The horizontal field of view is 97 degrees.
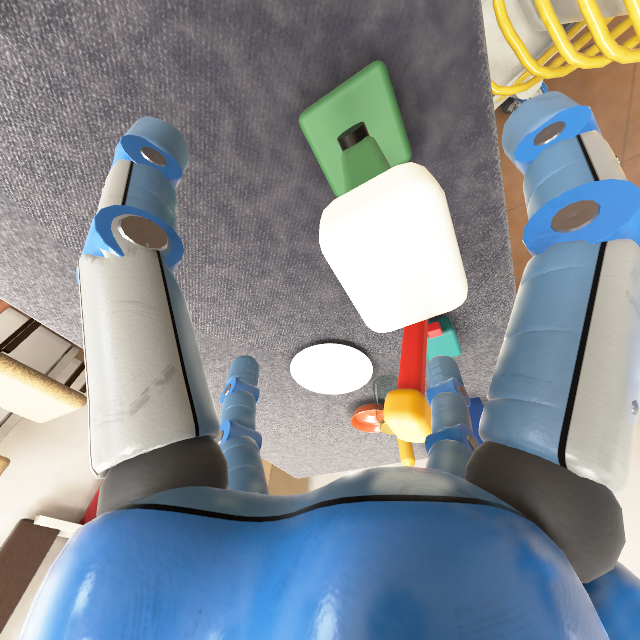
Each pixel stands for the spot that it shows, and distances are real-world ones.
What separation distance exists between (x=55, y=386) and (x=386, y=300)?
180.2 centimetres

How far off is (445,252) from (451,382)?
0.07m

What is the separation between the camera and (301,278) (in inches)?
26.70

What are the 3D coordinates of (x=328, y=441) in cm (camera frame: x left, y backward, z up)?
(-3.8, -127.9, -54.9)

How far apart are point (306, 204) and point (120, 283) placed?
550 millimetres

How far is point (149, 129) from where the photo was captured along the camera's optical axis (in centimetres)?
8.6

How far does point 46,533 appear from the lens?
1.62 meters

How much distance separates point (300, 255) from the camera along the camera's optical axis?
0.64 metres

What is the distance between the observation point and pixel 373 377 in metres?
0.94

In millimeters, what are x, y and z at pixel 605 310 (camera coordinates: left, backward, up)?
(-44, -43, 1)

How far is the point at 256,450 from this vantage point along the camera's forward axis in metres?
0.12

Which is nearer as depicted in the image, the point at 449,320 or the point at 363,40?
the point at 363,40

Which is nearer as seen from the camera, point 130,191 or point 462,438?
point 130,191

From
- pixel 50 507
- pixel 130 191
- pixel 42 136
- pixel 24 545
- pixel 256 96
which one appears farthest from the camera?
pixel 50 507

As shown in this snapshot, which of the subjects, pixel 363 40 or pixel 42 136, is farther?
pixel 42 136

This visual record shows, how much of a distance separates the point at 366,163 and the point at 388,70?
28.0cm

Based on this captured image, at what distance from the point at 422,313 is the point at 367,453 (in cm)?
134.8

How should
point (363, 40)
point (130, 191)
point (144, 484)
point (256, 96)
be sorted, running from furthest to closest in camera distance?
point (256, 96) > point (363, 40) > point (130, 191) > point (144, 484)

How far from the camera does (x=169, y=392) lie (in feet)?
0.15

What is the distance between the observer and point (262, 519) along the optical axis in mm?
38

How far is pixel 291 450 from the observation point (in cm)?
136.4

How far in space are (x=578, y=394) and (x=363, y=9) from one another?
544 mm

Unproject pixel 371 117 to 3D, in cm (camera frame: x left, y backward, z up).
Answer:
(-7.6, -41.7, 29.9)
